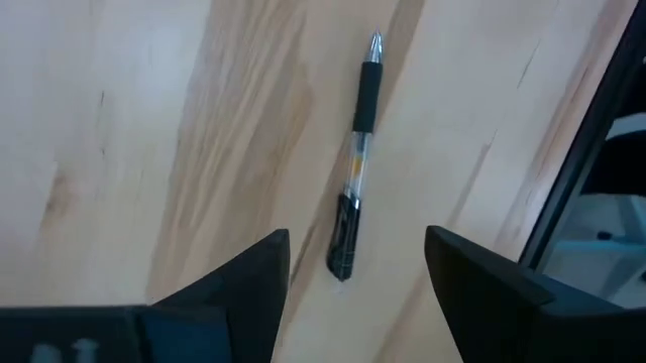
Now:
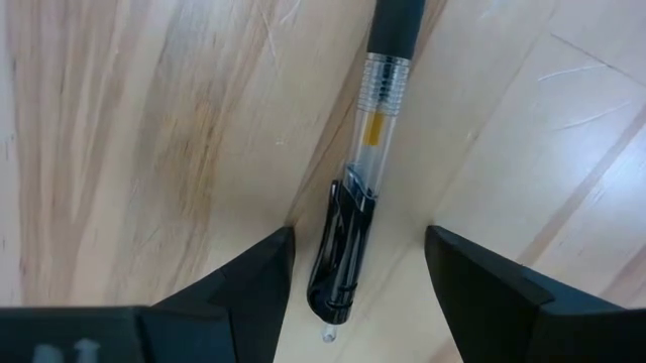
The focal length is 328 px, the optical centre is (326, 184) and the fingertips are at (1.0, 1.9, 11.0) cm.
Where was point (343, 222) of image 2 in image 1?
[346, 216]
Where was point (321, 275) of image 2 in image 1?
[334, 248]
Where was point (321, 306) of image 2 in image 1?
[336, 267]
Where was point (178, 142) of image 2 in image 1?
[257, 177]
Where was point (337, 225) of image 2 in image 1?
[342, 219]
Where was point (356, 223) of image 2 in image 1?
[353, 215]
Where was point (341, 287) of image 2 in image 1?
[347, 253]
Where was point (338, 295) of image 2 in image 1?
[346, 259]
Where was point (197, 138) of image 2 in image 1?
[267, 175]
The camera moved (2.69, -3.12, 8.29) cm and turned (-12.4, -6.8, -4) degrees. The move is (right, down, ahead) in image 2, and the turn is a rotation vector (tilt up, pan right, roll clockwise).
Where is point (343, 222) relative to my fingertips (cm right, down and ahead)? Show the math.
Same point in image 1: (346, 216)
Lens distortion: small
Without the rotation = (346, 216) rotated by (12.4, 6.8, 4) degrees = (386, 147)
Parallax in y = 147 - 222 = -75 px
Pixels from centre = 147 - 184 = -37 px
Depth = (focal length × move down - pixels from centre × move ahead) / parallax = (328 × (-3.12) - (-37) × 8.29) / (-75) = (-1023.36 - (-306.73)) / (-75) = -716.63 / (-75) = 9.6 cm
Right of the camera = (x - centre x) × depth / focal length = (343 - 326) × 9.6 / 328 = 0.5 cm
Down from the camera = (y - centre y) × depth / focal length = (222 - 184) × 9.6 / 328 = 1.1 cm
Offset = (right, down, depth) - fingertips = (0.5, 1.1, 9.6) - (1.0, 1.9, 11.0) = (-0.5, -0.8, -1.4) cm
Is that point where the fingertips would close? maybe
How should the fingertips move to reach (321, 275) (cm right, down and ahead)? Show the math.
Same point in image 1: (334, 248)
Lens distortion: small
Without the rotation = (334, 248) rotated by (12.4, 6.8, 4) degrees = (371, 178)
Parallax in y = 178 - 275 = -97 px
Pixels from centre = 178 - 184 = -6 px
Depth = (focal length × move down - pixels from centre × move ahead) / parallax = (328 × (-3.12) - (-6) × 8.29) / (-97) = (-1023.36 - (-49.74)) / (-97) = -973.62 / (-97) = 10.0 cm
Right of the camera = (x - centre x) × depth / focal length = (321 - 326) × 10.0 / 328 = -0.2 cm
Down from the camera = (y - centre y) × depth / focal length = (275 - 184) × 10.0 / 328 = 2.8 cm
Offset = (right, down, depth) - fingertips = (-0.2, 2.8, 10.0) - (1.0, 1.9, 11.0) = (-1.2, 0.9, -1.0) cm
Is that point where the fingertips would close? yes
